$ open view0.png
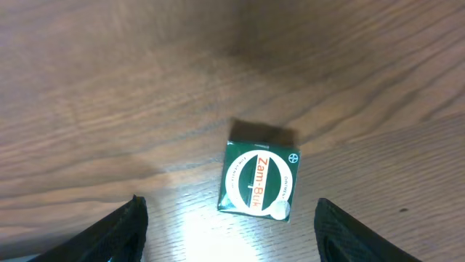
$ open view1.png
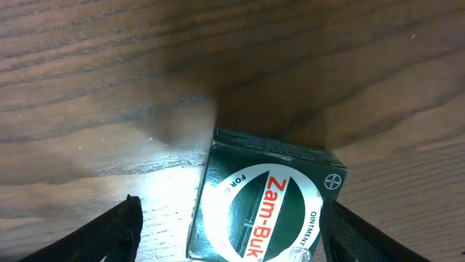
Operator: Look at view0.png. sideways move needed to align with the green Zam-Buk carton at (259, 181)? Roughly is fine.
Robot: Just about 24 millimetres to the right.
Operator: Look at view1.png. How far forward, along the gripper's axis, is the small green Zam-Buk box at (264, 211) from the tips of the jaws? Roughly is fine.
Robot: 11 millimetres from the fingertips.
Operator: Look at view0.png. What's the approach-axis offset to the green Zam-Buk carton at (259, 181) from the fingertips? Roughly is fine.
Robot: 92 millimetres from the fingertips.
